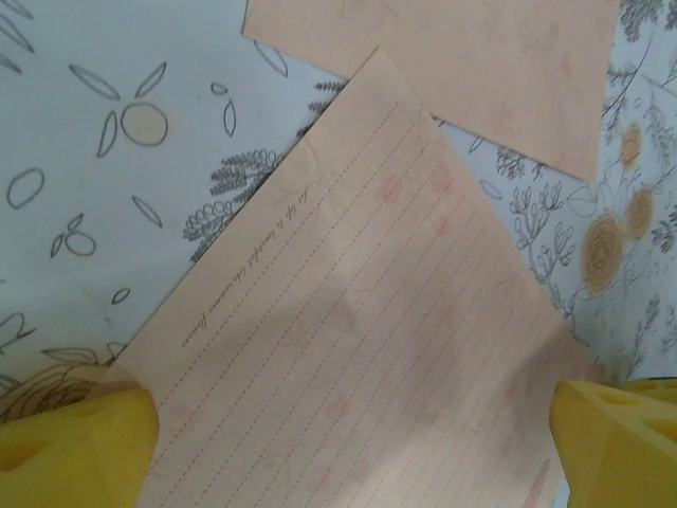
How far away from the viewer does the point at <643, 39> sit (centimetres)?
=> roughly 19.7 centimetres
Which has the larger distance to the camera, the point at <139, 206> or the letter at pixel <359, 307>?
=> the letter at pixel <359, 307>
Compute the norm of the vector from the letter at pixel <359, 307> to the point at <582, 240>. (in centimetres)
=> roughly 12.7 centimetres
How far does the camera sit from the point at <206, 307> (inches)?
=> roughly 3.9 inches
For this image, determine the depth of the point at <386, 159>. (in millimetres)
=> roughly 123 millimetres
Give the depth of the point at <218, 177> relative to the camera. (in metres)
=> roughly 0.098 metres
